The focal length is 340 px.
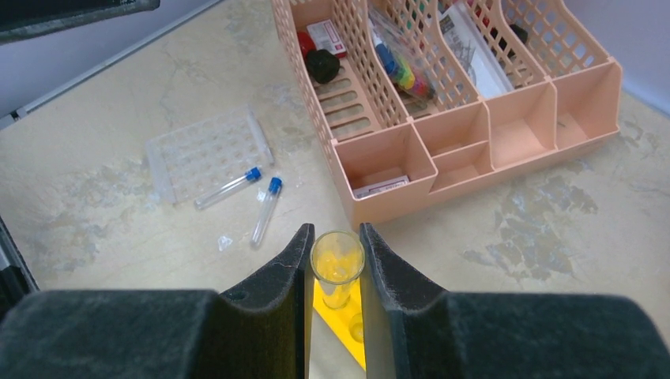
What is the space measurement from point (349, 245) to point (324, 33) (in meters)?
0.44

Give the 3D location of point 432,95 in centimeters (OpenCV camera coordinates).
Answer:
(11.5, -12.7, 43.4)

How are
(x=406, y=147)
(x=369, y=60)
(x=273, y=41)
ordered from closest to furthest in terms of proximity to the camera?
(x=406, y=147), (x=369, y=60), (x=273, y=41)

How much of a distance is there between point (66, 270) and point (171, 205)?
0.13 metres

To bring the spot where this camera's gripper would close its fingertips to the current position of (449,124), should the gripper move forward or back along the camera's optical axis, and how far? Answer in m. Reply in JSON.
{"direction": "forward", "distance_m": 0.217}

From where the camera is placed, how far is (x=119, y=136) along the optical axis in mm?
448

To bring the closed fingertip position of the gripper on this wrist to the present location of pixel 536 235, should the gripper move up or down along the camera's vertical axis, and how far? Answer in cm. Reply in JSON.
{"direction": "down", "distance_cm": 3.0}

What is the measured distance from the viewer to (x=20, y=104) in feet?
1.64

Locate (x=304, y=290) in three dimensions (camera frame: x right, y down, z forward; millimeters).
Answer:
(-10, 25, 90)

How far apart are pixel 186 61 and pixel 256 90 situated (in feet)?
0.40

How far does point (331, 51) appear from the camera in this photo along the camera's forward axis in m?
0.47

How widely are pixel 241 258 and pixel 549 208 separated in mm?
355

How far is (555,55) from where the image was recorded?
1.423 feet

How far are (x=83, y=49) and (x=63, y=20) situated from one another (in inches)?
19.56

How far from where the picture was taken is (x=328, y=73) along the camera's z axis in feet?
1.49

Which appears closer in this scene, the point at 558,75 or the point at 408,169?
the point at 408,169

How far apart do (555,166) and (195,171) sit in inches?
17.35

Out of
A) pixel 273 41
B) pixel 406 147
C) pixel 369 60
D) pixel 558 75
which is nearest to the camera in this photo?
pixel 406 147

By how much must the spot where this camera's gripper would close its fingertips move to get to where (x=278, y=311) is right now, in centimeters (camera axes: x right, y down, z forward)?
(-0.9, 0.4, -9.3)

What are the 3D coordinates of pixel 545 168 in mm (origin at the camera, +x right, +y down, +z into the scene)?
(248, -32, 414)

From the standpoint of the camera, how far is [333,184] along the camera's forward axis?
412 millimetres

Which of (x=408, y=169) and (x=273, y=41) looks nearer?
(x=408, y=169)

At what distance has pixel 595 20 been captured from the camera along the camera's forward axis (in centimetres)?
45.5

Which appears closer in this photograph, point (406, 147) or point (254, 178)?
point (406, 147)

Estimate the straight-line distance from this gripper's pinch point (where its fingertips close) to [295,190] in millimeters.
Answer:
266

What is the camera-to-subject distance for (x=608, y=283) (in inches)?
14.08

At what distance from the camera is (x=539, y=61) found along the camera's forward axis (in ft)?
1.51
